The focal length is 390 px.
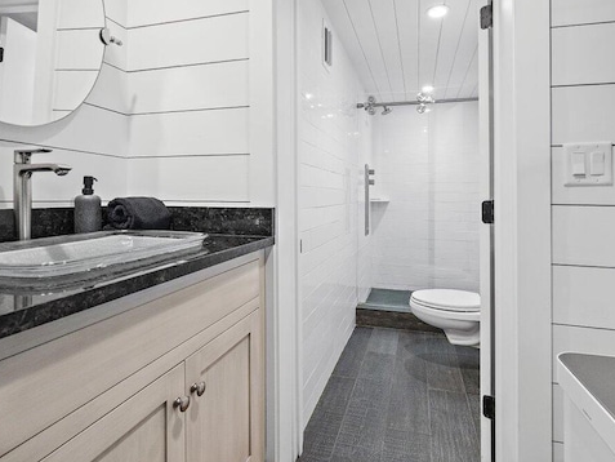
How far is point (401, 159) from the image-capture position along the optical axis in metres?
3.99

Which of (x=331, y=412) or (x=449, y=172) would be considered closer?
(x=331, y=412)

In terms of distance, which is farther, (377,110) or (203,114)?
(377,110)

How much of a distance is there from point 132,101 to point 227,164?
0.50 metres

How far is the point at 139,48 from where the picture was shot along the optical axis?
1.61 metres

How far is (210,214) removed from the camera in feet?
4.96

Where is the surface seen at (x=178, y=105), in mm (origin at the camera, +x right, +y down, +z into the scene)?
(-495, -487, 1559)

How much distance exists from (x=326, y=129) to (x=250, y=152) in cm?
99

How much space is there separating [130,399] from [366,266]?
3.26 metres

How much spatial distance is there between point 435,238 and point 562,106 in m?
2.92

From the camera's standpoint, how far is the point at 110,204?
1.41m

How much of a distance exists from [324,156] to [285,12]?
87 cm

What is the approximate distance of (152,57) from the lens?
5.22 feet

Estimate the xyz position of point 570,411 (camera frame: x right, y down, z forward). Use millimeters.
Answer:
(630, 430, 904)

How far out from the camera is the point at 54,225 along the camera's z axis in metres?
1.32

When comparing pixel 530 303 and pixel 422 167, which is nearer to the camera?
pixel 530 303

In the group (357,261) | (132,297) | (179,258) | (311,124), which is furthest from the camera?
(357,261)

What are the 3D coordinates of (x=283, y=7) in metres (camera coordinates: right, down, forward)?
(-0.09, -0.84, 1.49)

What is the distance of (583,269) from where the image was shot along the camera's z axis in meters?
1.07

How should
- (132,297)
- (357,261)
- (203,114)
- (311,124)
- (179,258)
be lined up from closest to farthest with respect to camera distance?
(132,297) → (179,258) → (203,114) → (311,124) → (357,261)

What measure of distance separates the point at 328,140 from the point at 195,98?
3.29ft

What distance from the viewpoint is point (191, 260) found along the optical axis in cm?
93

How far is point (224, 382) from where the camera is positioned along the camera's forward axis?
1149mm
